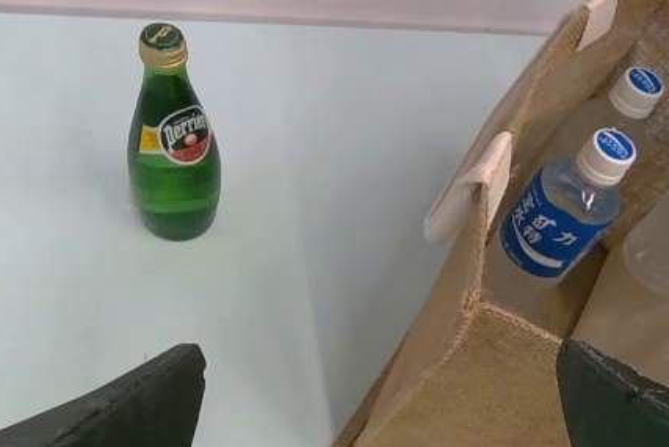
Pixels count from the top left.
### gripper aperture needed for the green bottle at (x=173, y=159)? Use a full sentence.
The span of the green bottle at (x=173, y=159) from edge to edge is 0.055 m.

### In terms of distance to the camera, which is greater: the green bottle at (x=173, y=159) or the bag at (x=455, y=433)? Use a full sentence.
Comparing how far the green bottle at (x=173, y=159) and the bag at (x=455, y=433) are from the camera, the farther is the green bottle.

